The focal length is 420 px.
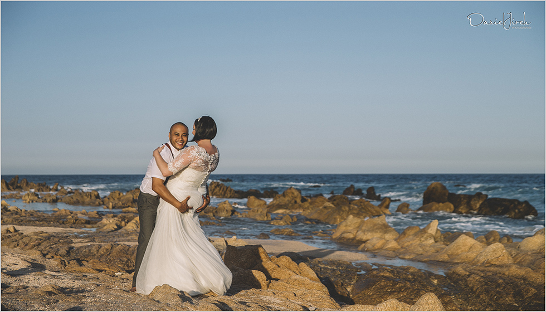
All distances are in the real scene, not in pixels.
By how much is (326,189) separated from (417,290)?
146ft

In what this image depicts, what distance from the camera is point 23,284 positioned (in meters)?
5.21

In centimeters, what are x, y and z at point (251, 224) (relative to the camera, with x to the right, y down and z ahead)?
(-90, 290, 1791)

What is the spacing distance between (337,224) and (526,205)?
12.0 m

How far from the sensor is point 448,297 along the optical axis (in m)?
7.43

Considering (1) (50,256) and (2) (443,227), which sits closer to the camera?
(1) (50,256)

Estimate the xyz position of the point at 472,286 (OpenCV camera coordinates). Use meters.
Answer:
(3.71, 2.42, 7.91)

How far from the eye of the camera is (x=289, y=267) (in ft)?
22.5

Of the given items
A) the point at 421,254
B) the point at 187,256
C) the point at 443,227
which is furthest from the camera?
the point at 443,227

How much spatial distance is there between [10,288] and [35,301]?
2.78 feet

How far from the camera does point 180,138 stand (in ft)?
16.6

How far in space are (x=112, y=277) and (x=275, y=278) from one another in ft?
7.84

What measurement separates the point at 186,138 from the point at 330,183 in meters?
62.3

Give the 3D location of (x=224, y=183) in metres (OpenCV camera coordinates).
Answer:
(-7.79, 4.37, 68.62)

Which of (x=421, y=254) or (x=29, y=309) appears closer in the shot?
(x=29, y=309)

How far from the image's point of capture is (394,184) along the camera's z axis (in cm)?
5647

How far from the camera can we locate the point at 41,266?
22.0 feet

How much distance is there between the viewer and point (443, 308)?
511 centimetres

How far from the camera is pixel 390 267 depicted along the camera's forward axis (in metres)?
9.40

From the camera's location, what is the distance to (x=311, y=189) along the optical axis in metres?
52.4

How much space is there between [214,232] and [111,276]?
8.64 meters

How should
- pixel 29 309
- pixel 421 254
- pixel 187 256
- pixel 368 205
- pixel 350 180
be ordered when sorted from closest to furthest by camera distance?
1. pixel 29 309
2. pixel 187 256
3. pixel 421 254
4. pixel 368 205
5. pixel 350 180

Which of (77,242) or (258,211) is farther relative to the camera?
(258,211)
